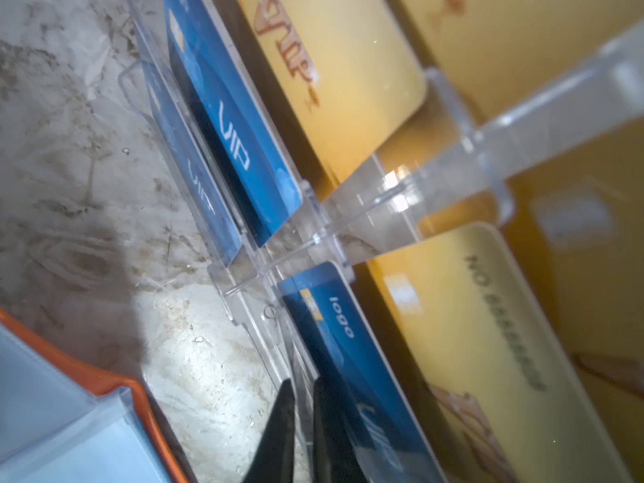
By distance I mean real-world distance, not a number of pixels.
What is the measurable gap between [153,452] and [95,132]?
16.2 cm

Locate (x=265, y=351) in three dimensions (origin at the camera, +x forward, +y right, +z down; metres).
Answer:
(0.138, -0.030, 0.053)

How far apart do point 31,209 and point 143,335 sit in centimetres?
9.3

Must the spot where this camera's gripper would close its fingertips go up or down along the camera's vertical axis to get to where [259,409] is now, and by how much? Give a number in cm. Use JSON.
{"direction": "down", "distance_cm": 3.1}

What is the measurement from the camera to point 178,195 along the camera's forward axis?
0.14 metres

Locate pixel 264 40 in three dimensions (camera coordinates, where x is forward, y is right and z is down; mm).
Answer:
(63, -14, -45)

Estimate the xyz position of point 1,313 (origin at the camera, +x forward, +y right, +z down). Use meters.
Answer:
(0.100, -0.127, 0.027)

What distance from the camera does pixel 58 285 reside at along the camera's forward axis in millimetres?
141

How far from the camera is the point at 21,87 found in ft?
0.47

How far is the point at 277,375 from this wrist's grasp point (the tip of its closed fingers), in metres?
0.05

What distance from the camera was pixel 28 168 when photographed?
0.467ft

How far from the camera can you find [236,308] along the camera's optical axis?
0.14 meters

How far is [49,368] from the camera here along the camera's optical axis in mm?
111

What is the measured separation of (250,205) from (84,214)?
12.0 cm

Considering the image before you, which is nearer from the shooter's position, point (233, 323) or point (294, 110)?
point (294, 110)

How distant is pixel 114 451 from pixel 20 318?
0.288 ft

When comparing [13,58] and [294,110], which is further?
[13,58]

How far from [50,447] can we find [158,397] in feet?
0.18

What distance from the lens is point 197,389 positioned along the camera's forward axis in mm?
139

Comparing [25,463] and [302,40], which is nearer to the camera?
[302,40]

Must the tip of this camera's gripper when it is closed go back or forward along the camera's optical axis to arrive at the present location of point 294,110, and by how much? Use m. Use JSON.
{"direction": "back", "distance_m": 0.030}

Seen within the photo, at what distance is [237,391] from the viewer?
139mm

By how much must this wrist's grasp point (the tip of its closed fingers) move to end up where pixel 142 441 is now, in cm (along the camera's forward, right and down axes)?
(3.7, -8.4, 4.5)

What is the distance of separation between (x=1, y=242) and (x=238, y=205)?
16.0 cm

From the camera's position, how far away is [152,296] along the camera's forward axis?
0.14m
